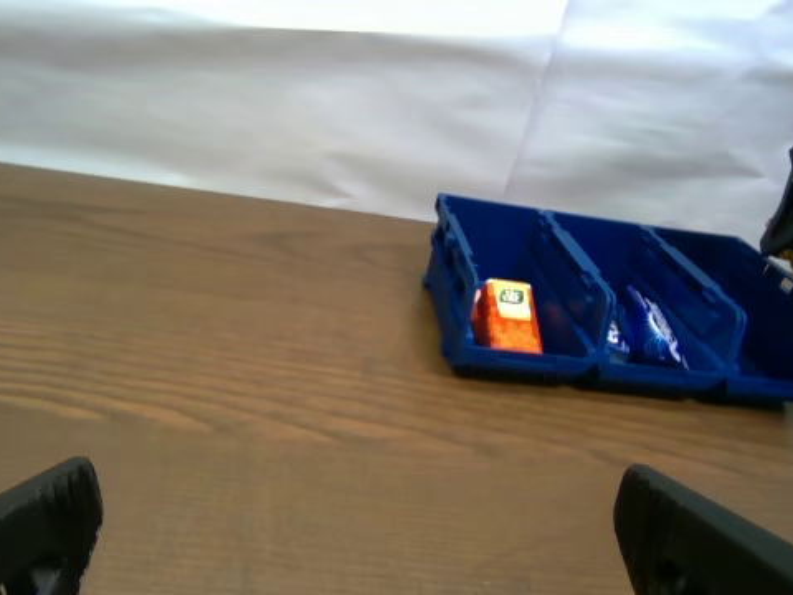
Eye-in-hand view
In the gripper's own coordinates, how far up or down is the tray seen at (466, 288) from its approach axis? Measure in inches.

Down 3.4 in.

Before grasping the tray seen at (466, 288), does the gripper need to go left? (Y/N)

N

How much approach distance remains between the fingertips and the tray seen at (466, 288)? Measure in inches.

About 10.7 in.

